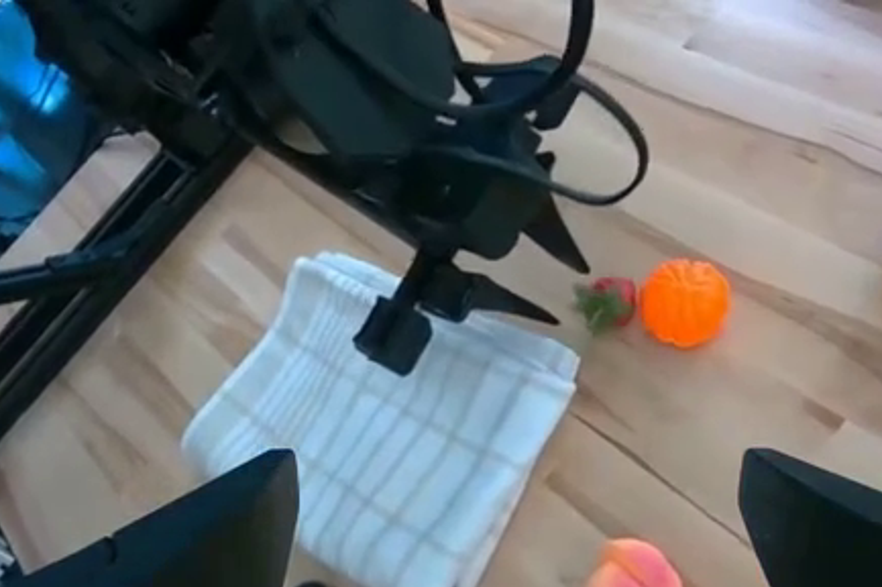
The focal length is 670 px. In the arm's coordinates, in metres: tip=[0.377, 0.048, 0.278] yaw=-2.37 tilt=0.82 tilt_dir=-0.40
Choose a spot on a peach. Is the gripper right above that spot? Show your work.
Peach: at (634, 583)
Spot straight below the gripper: (699, 584)
Gap right in the picture ≈ -0.028 m
Gap up in the picture ≈ -0.001 m
Picture right, in the arm's axes = (cos(yaw), sin(yaw)) = (cos(-2.37), sin(-2.37)) = (-0.717, -0.697)
Picture up, in the arm's axes = (-sin(yaw), cos(yaw)) = (0.697, -0.717)
Move = gap right × picture right + gap up × picture up = -0.028 × (-0.717, -0.697) + (-0.001) × (0.697, -0.717) = (0.019, 0.020) m
Goal = tip + move = (0.377, 0.048) + (0.019, 0.020) = (0.396, 0.068) m
Distance to move = √(0.019² + 0.020²) = 0.028 m
Lined up (within 0.02 m)? 0.028 ≥ 0.02, so no
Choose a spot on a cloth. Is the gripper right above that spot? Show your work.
Cloth: at (418, 445)
Spot straight below the gripper: (699, 584)
Gap right in the picture ≈ -0.155 m
Gap up in the picture ≈ 0.083 m
Picture right, in the arm's axes = (cos(yaw), sin(yaw)) = (cos(-2.37), sin(-2.37)) = (-0.717, -0.697)
Picture up, in the arm's axes = (-sin(yaw), cos(yaw)) = (0.697, -0.717)
Move = gap right × picture right + gap up × picture up = -0.155 × (-0.717, -0.697) + 0.083 × (0.697, -0.717) = (0.169, 0.049) m
Goal = tip + move = (0.377, 0.048) + (0.169, 0.049) = (0.546, 0.097) m
Distance to move = √(0.169² + 0.049²) = 0.176 m
Lined up (within 0.02 m)? 0.176 ≥ 0.02, so no
